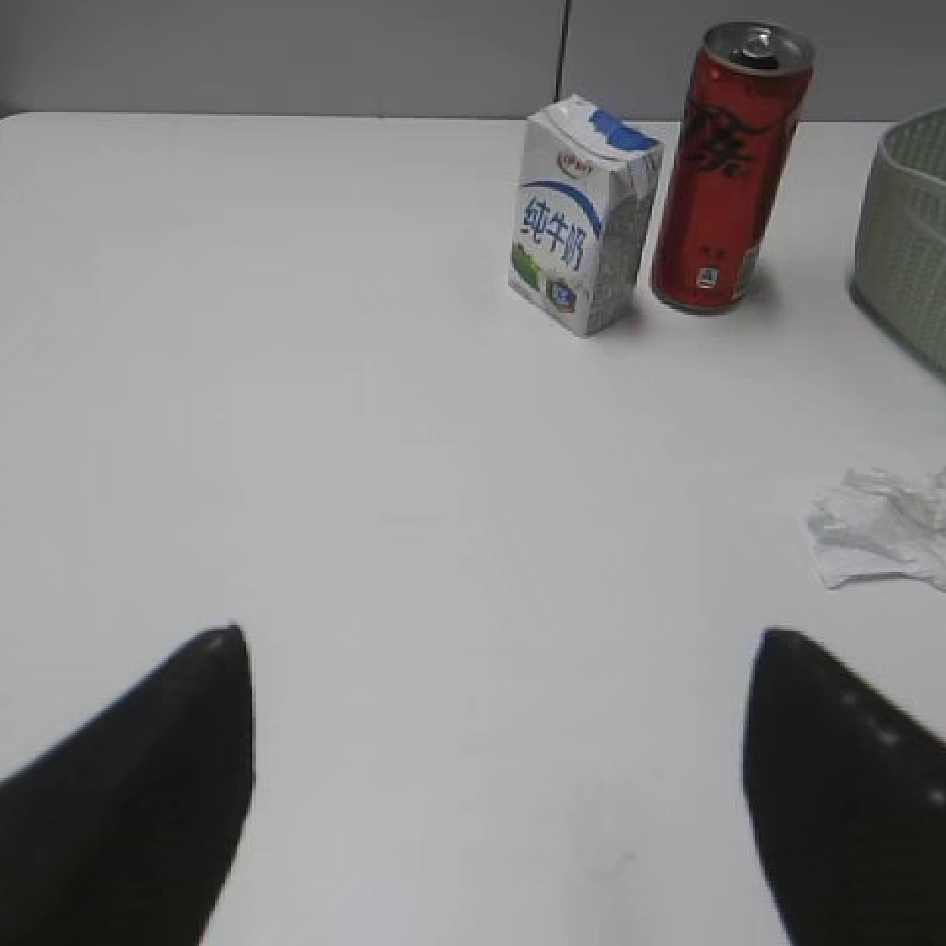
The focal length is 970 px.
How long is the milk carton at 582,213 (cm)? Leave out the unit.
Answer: 11.1
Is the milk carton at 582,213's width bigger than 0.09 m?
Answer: No
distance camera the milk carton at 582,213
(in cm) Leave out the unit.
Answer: 46.4
